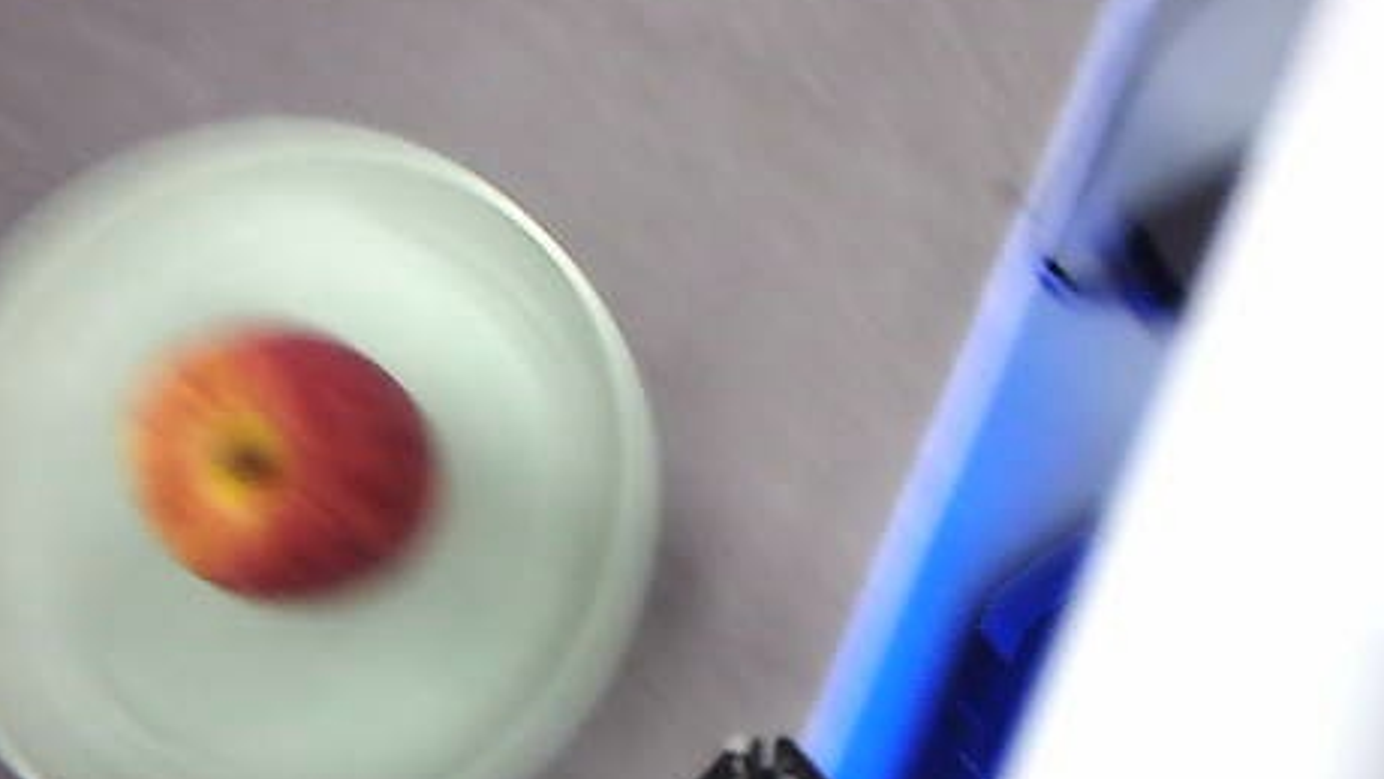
**Mirror this picture across its vertical midline: is the apple now right or left of centre?**
Right

**Which one is the better candidate to be covered up by placing the other over it, the apple or the green plate at (236, 735)?**
The apple

**Which would take fewer copies to span the length of a table: the green plate at (236, 735) or the apple?**
The green plate

